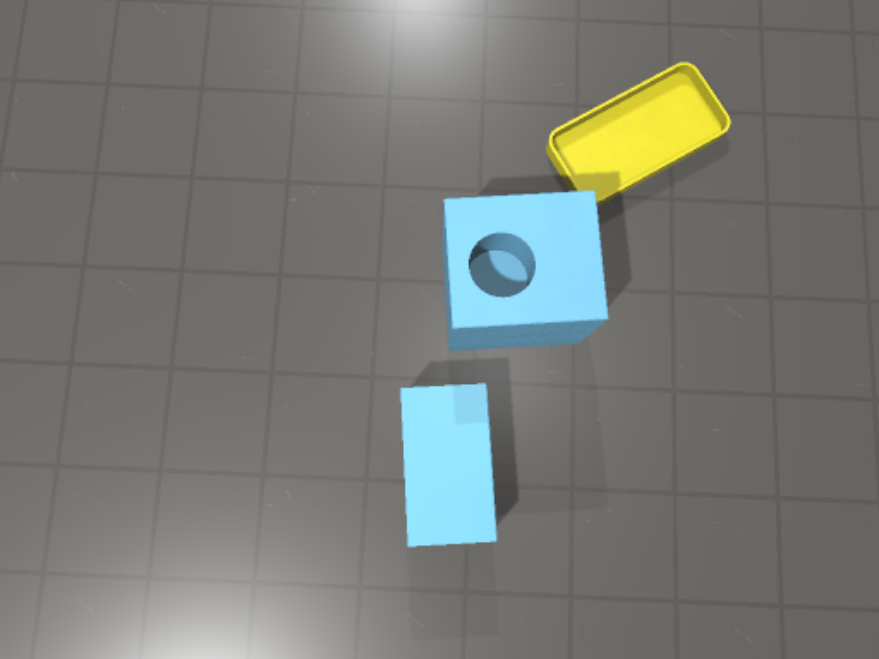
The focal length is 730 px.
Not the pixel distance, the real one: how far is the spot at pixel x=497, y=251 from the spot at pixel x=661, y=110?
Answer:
131 mm
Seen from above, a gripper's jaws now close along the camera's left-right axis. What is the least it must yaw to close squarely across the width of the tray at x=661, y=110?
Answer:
58°
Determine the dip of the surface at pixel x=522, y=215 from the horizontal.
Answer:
0°
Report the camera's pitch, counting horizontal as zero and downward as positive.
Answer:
80°
